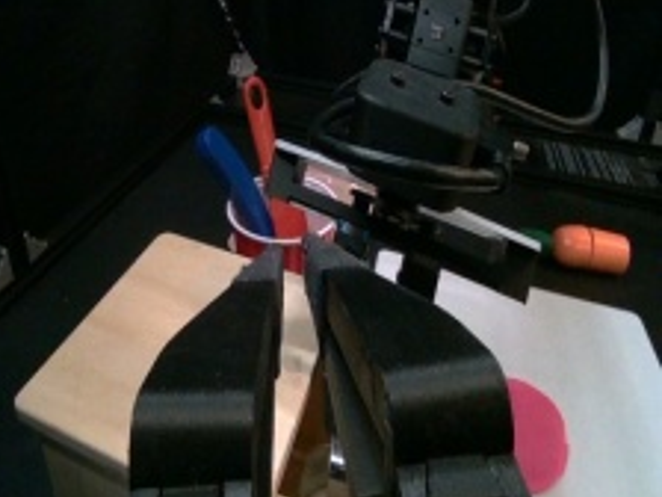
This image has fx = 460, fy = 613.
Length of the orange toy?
8.2 cm.
